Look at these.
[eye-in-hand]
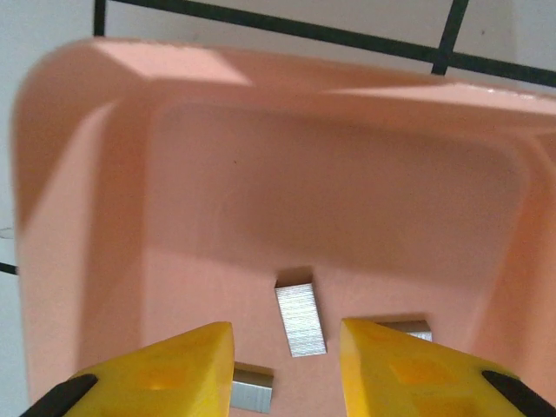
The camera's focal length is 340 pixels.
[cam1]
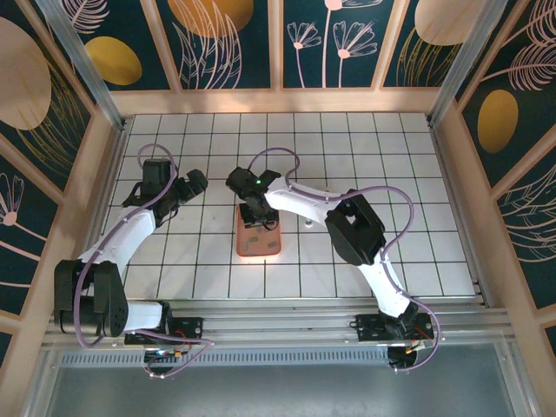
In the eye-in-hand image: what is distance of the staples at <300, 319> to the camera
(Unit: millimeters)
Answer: About 116 millimeters.
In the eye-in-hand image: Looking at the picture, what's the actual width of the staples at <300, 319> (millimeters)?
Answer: About 12 millimeters.
